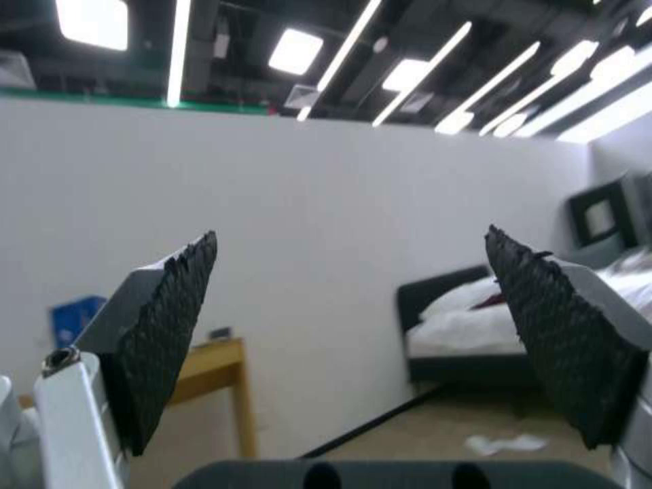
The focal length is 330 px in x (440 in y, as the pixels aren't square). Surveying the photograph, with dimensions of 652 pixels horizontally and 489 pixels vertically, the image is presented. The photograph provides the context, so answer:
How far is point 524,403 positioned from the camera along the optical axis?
2356mm

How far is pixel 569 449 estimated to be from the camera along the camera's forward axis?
5.499 ft

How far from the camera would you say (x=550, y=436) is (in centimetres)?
186.9

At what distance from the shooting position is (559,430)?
1.878 m

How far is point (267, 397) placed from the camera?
95.54 inches
